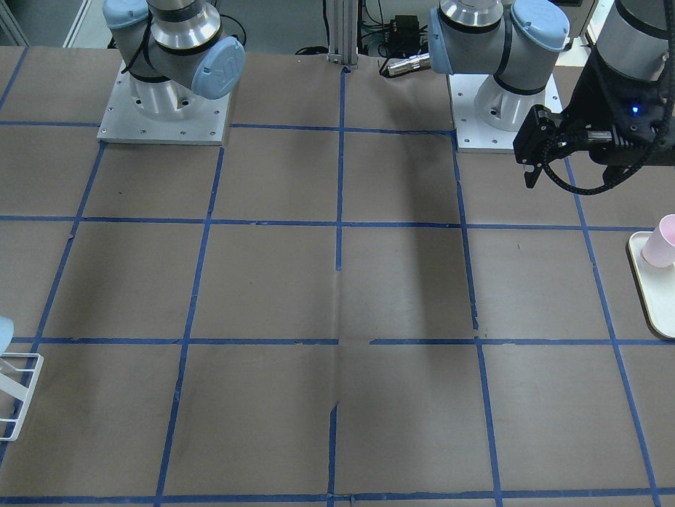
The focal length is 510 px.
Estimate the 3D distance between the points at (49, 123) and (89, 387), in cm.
60.7
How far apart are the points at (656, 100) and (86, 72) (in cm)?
119.0
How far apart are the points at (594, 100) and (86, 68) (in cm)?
114.7
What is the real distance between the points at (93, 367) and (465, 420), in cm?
59.8
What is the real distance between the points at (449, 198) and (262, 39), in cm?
167.1
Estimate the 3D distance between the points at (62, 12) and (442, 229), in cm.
257.1
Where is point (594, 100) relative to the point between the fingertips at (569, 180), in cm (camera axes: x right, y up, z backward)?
-2.5, 4.9, 12.8
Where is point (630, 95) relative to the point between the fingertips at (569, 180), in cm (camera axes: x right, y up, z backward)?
-0.5, 4.5, 15.3
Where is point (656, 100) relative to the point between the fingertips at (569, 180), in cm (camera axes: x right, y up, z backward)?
0.8, 3.7, 16.7
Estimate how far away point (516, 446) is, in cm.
78.2
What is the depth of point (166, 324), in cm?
85.7
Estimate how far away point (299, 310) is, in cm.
87.4
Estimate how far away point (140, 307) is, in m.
0.868
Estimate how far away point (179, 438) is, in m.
0.766
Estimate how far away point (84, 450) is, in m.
0.750
